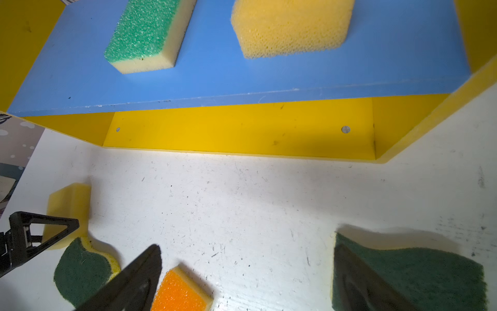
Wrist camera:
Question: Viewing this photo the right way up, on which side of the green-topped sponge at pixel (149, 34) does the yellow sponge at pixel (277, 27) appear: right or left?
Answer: right

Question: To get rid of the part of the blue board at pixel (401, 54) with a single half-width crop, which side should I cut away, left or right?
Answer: right

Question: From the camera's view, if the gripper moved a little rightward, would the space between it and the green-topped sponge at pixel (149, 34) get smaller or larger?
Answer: larger

